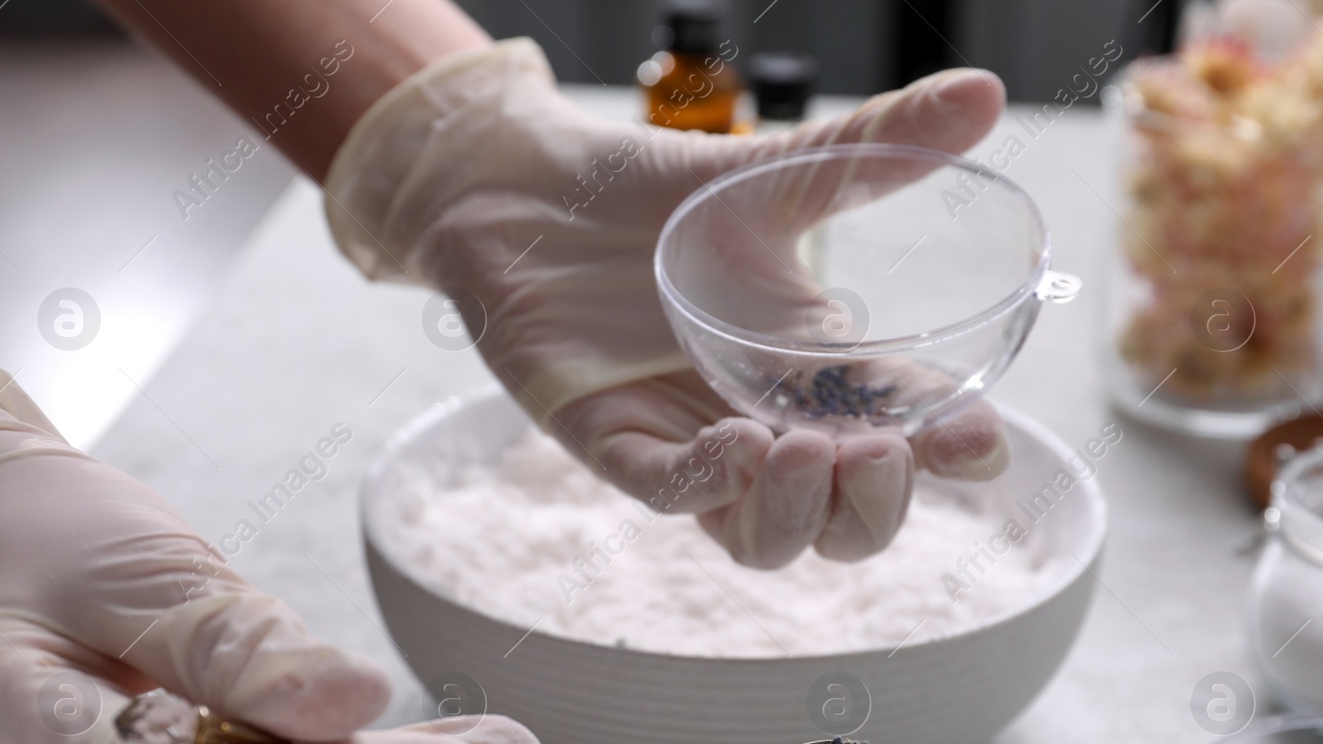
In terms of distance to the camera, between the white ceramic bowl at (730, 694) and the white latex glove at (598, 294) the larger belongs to the white latex glove.
